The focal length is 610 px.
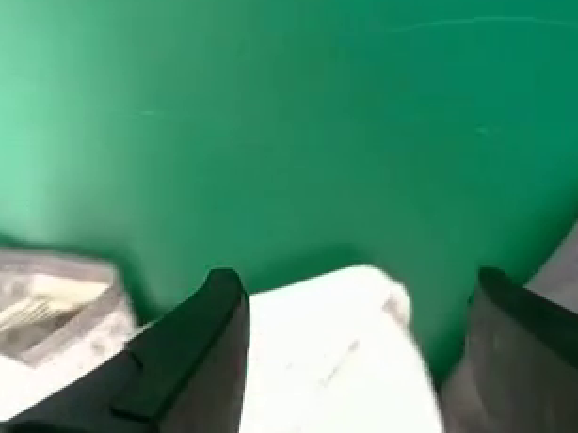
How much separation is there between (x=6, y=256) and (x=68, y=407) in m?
0.147

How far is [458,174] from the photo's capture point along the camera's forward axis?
0.745ft

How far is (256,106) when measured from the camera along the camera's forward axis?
0.698 ft

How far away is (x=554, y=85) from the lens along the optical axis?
0.759 feet

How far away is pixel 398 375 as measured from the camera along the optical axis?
21.1 cm

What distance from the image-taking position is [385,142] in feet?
0.726

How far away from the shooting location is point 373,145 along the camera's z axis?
0.724 feet

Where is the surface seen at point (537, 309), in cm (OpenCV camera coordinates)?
(3.5, 1.3, 8.6)

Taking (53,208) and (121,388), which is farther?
(53,208)

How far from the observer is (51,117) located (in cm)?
20.1

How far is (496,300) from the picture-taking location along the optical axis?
0.091m

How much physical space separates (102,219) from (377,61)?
11.1 centimetres

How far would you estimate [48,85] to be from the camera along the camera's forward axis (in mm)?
200

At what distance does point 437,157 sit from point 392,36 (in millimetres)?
47

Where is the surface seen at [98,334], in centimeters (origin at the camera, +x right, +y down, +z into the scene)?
(-5.8, 3.6, 18.8)

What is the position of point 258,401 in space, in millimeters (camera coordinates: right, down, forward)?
(-10, 61, 203)

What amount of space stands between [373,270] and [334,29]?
0.283ft

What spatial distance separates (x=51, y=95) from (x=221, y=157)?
59 mm

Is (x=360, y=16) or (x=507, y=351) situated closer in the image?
(x=507, y=351)

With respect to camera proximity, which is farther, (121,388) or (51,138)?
(51,138)

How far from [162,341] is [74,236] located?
140 mm
